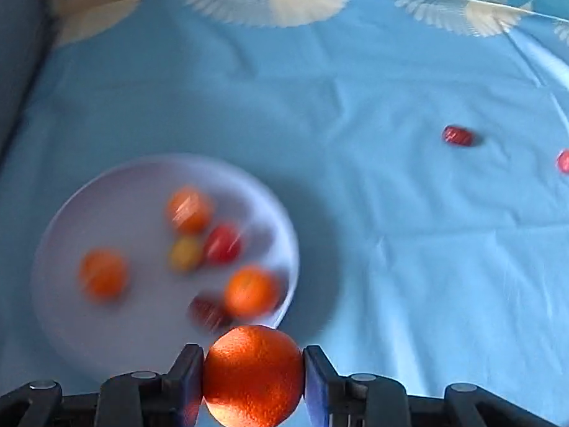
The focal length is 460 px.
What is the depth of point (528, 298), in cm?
36.1
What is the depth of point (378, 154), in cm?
44.3
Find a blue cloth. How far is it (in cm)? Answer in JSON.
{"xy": [449, 264], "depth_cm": 37.7}
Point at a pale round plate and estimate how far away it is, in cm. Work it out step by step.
Pixel: (139, 332)
Edge pixels: (35, 312), (285, 210)
Size in the image = √((285 - 35)² + (312 - 210)²) = 270 px
True size ≈ 20.8 cm
Distance from the camera = focal length × true size / size in the image = 460 × 20.8 / 270 = 35.4 cm
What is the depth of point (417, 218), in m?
0.402
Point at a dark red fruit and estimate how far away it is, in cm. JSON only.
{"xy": [208, 312], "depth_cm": 32.2}
